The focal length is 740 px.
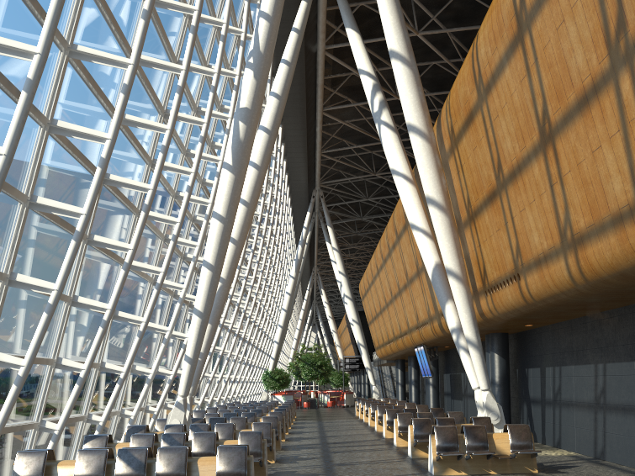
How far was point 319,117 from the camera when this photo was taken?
1456 inches

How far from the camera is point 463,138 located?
51.9 feet

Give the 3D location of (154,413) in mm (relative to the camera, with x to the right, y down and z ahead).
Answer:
(-4597, 4912, 20569)

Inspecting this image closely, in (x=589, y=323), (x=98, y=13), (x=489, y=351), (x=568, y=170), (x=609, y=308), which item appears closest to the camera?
(x=568, y=170)

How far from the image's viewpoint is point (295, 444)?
20.2 metres

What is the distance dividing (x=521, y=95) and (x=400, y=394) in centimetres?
3423

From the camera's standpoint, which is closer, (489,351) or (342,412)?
(489,351)

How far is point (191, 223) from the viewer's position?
70.9ft

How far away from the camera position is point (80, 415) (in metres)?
15.1

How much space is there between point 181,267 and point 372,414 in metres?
10.2

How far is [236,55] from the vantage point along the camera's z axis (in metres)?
23.5

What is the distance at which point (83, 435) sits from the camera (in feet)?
51.2

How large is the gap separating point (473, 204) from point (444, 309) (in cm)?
406

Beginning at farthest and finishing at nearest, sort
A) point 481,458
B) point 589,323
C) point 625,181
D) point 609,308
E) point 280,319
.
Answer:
point 280,319 → point 589,323 → point 609,308 → point 481,458 → point 625,181

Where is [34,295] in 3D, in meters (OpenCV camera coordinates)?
(-4.38, 0.90, 11.66)

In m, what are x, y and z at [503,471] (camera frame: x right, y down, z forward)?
(3.35, 4.18, 12.83)

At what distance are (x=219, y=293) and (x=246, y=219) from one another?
222cm

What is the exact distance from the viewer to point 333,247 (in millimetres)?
49703

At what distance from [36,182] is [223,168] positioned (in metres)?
6.72

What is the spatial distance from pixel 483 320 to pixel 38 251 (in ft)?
35.7

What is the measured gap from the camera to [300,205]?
172 ft

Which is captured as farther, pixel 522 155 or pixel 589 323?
pixel 589 323
